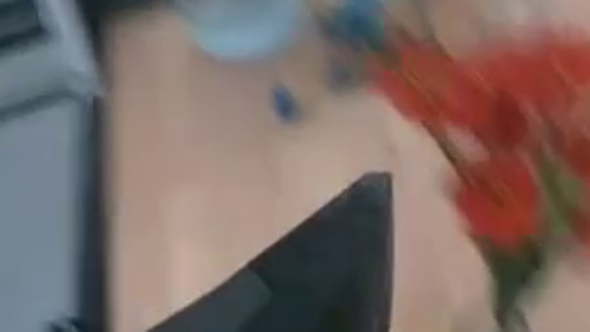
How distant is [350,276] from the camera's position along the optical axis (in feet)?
0.268

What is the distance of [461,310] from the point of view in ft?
1.618

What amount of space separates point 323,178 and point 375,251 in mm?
499

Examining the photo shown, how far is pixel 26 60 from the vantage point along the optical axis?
2.604 feet

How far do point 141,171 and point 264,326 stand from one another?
60.2 centimetres

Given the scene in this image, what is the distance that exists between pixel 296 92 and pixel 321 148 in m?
0.073

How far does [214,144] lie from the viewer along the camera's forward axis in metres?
0.650

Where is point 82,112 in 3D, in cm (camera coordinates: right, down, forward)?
(-19.3, -5.2, 72.4)

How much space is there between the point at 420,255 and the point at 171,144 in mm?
254

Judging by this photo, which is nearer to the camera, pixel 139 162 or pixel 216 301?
pixel 216 301

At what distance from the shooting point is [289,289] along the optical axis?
0.073 m

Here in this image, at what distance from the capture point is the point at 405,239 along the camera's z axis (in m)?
0.538

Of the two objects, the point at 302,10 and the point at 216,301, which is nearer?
the point at 216,301

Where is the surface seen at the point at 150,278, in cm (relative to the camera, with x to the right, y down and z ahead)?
(-10.4, 8.3, 58.7)

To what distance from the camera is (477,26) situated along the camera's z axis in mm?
641

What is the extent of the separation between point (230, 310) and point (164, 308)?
0.514 metres

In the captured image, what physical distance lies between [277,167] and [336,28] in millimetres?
155

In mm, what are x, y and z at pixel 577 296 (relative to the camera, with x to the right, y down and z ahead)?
(186, 87, 472)

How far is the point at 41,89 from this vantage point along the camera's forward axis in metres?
0.761

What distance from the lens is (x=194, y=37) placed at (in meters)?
0.725
